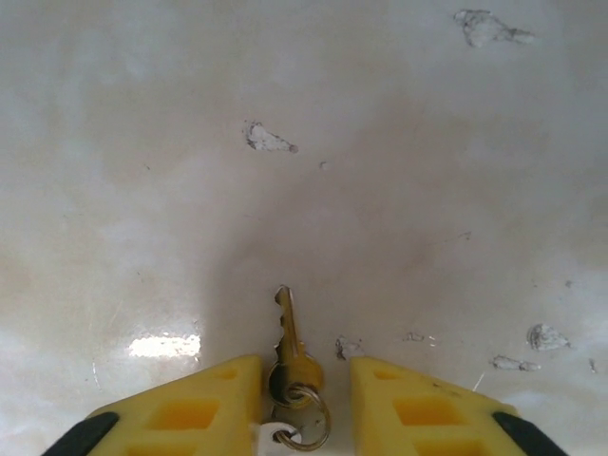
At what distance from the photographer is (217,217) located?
0.087 m

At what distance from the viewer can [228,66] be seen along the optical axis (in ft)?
0.267

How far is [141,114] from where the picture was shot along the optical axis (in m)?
0.084

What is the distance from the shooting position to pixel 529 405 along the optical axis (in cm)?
9.1

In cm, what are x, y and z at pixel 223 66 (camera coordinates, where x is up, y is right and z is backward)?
(3.6, -1.8, -8.1)

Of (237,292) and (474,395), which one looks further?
(237,292)

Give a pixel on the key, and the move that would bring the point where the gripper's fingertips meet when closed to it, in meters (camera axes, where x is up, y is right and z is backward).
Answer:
(286, 328), offset (0.012, -0.005, 0.003)

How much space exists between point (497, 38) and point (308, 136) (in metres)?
0.045

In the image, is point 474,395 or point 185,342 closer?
point 474,395

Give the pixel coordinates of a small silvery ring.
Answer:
(313,422)

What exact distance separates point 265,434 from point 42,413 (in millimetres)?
60

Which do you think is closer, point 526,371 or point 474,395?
point 474,395

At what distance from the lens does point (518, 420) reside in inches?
2.41

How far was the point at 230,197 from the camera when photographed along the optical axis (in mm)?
86

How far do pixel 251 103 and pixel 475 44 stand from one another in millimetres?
49

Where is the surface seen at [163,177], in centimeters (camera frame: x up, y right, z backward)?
(1.3, -3.2, -8.6)

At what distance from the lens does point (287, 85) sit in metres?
0.081

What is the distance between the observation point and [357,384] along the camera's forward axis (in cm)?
8.0

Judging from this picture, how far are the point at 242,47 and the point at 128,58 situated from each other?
0.026 meters
